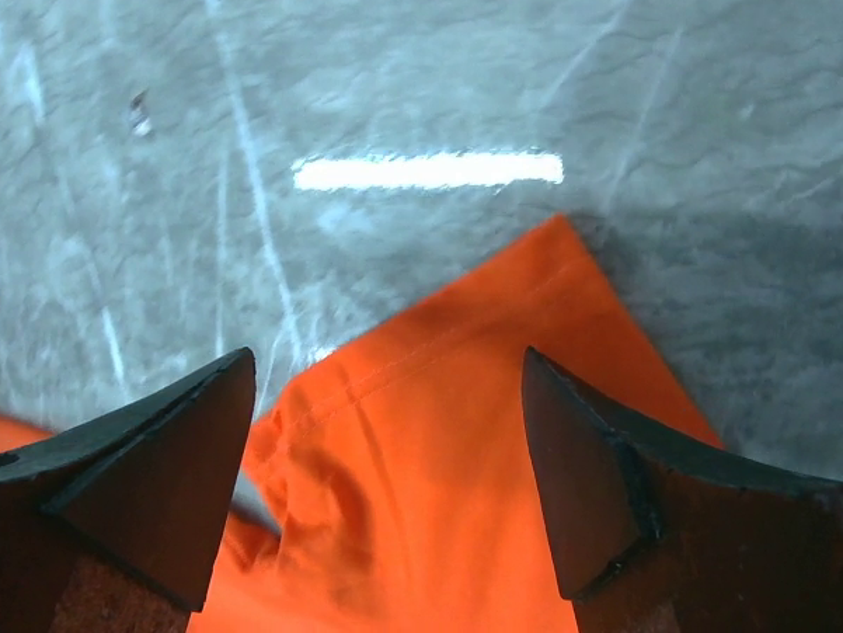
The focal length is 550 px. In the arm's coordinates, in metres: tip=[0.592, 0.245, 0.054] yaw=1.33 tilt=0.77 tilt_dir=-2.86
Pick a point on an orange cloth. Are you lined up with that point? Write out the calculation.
Orange cloth: pixel (389, 465)
Where the gripper would land, going straight down: (423, 337)
Offset right in the picture ~ -0.013 m
Offset up in the picture ~ -0.047 m
Picture right, in the arm's axes = (cos(yaw), sin(yaw)) = (cos(1.33), sin(1.33)) = (0.238, 0.971)
Picture up, in the arm's axes = (-sin(yaw), cos(yaw)) = (-0.971, 0.238)
Move = offset right * picture right + offset up * picture up = -0.013 * (0.238, 0.971) + (-0.047) * (-0.971, 0.238) = (0.043, -0.024) m
Target = tip + move = (0.592, 0.245) + (0.043, -0.024) = (0.635, 0.221) m
Length of the move = sqrt(0.043**2 + (-0.024)**2) = 0.049 m
Lined up (within 0.02 m)? 0.049 >= 0.02, so no
